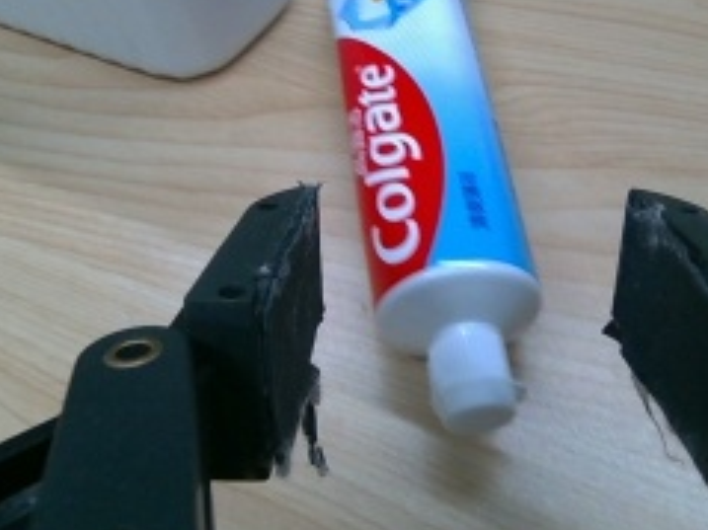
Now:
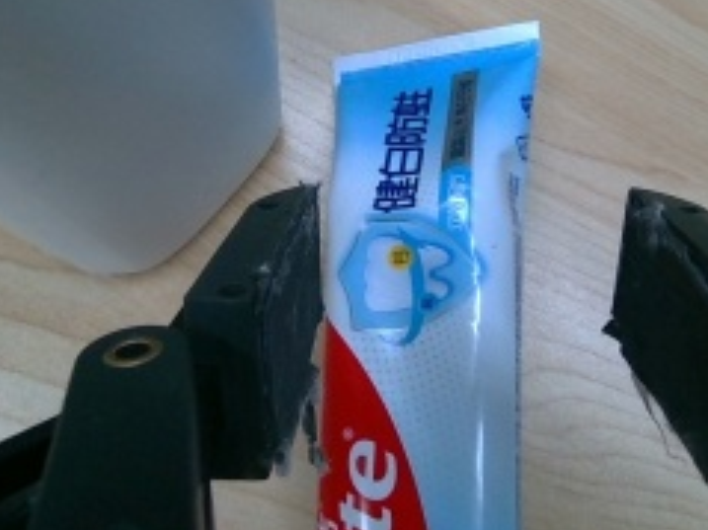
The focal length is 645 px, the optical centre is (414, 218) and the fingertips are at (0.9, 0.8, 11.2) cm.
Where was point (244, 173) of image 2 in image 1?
[264, 23]
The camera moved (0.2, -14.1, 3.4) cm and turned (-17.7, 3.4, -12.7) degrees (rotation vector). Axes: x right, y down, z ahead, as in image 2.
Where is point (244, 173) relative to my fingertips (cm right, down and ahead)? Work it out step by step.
Match in image 1: (264, 23)
Lens distortion: small
Without the rotation = (264, 23) rotated by (17.7, -3.4, 12.7) degrees = (274, -271)
Parallax in y = -271 - 173 = -444 px
Pixels from centre = -271 - 218 = -489 px
Depth = (focal length * move down - pixels from centre * move ahead) / parallax = (645 * (-14.1) - (-489) * 3.4) / (-444) = (-9094.5 - (-1662.6)) / (-444) = -7431.9 / (-444) = 16.7 cm
Right of the camera = (x - centre x) * depth / focal length = (244 - 414) * 16.7 / 645 = -4.4 cm
Down from the camera = (y - centre y) * depth / focal length = (173 - 218) * 16.7 / 645 = -1.2 cm
From the fingertips = (right, down, depth) - fingertips = (-4.4, -1.2, 16.7) - (0.9, 0.8, 11.2) = (-5.3, -2.0, 5.5) cm
Between the fingers? no
